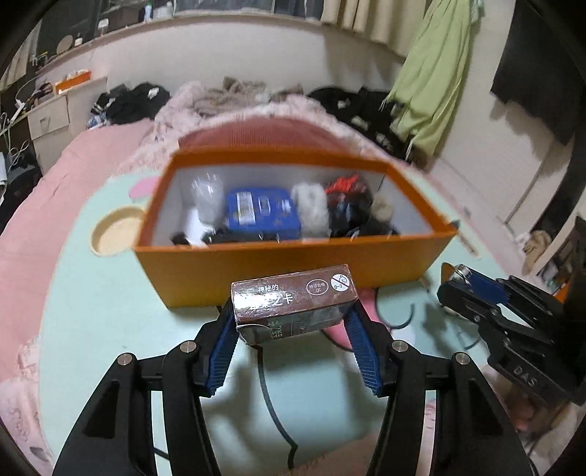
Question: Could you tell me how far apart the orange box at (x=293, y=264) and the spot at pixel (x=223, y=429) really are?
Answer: 4.7 inches

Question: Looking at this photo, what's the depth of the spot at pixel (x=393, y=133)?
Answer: 40.1 inches

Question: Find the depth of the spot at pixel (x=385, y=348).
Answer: 2.9 inches

